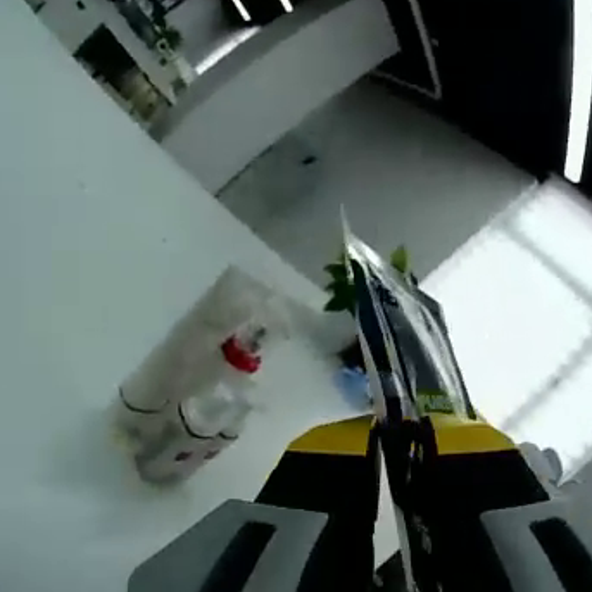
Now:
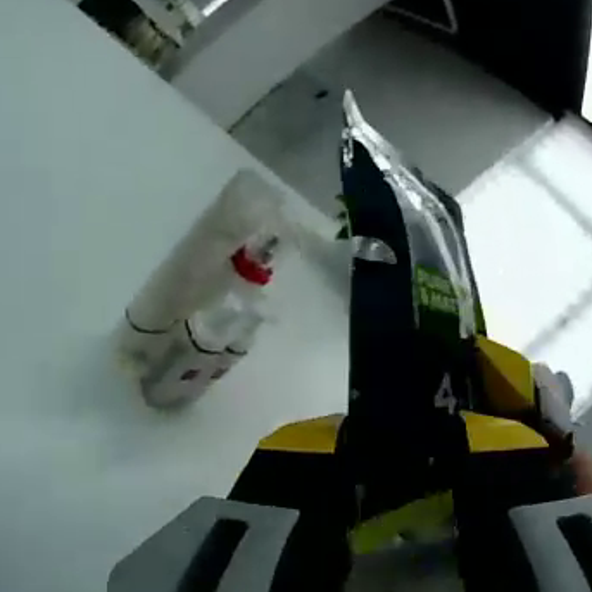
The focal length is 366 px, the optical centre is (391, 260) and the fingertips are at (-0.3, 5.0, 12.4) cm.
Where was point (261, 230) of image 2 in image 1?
[250, 320]
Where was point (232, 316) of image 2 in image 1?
[223, 405]
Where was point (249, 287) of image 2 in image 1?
[239, 375]
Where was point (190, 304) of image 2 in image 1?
[183, 390]
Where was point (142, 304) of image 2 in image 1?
[135, 385]
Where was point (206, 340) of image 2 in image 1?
[198, 426]
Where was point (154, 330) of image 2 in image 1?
[147, 410]
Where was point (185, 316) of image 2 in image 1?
[178, 401]
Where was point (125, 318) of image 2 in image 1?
[118, 396]
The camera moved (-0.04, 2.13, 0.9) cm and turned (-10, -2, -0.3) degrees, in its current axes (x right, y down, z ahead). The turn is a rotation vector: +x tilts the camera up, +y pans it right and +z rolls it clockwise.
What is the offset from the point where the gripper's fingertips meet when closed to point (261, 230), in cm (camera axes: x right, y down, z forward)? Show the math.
Same point in image 1: (250, 320)
Lens distortion: too large to triangulate
Depth by eye ≈ 26.4 cm
Right of the camera ≈ -9.8 cm
Down from the camera ≈ -2.3 cm
From the fingertips = (right, down, depth) − fingertips = (-9.8, -2.3, 26.4) − (-0.3, 5.0, 12.4) = (-9.5, -7.3, 14.0) cm
Between the fingers? no
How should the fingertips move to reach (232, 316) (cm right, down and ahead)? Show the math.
Same point in image 1: (223, 405)
Lens distortion: too large to triangulate
Depth by eye ≈ 22.1 cm
Right of the camera ≈ -10.4 cm
Down from the camera ≈ 3.6 cm
From the fingertips = (right, down, depth) − fingertips = (-10.4, 3.6, 22.1) − (-0.3, 5.0, 12.4) = (-10.1, -1.4, 9.7) cm
Between the fingers? no
